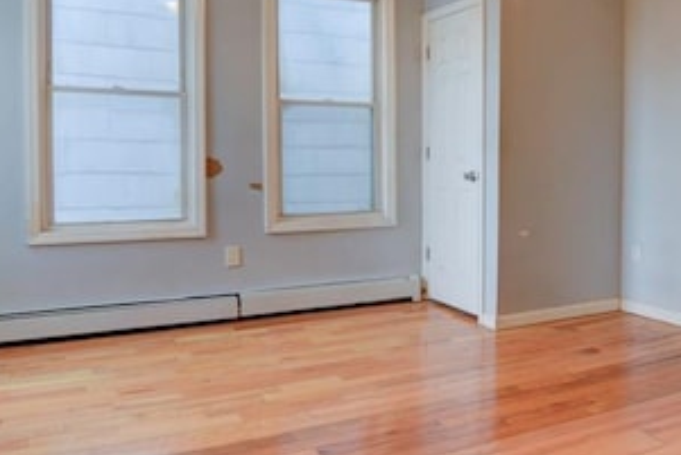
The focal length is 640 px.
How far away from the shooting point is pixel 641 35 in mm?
3963

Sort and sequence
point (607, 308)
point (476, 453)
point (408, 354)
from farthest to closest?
point (607, 308) > point (408, 354) > point (476, 453)

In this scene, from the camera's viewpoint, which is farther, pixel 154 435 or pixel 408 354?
pixel 408 354

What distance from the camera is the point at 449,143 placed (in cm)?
429

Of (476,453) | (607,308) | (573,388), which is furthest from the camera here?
(607,308)

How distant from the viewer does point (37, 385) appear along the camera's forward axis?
3217 millimetres

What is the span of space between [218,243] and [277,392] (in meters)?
1.41

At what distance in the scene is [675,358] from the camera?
3302mm

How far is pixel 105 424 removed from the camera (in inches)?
108

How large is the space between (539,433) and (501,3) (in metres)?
2.43

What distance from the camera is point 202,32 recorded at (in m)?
3.97

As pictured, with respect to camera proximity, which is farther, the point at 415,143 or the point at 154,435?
the point at 415,143

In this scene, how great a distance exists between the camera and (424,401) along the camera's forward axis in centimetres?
285

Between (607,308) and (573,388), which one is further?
(607,308)

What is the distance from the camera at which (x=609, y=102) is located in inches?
162

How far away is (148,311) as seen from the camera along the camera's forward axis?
13.2ft

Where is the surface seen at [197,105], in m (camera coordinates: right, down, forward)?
(-0.86, -0.77, 4.03)

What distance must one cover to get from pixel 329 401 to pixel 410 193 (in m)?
2.07

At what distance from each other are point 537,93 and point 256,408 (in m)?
2.43

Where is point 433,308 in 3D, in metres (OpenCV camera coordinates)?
(0.65, 0.53, 4.43)

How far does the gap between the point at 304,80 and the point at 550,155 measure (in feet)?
5.64

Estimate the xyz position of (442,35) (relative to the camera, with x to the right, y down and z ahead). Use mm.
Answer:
(711, -1335, 4266)

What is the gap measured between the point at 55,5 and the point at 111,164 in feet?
3.15
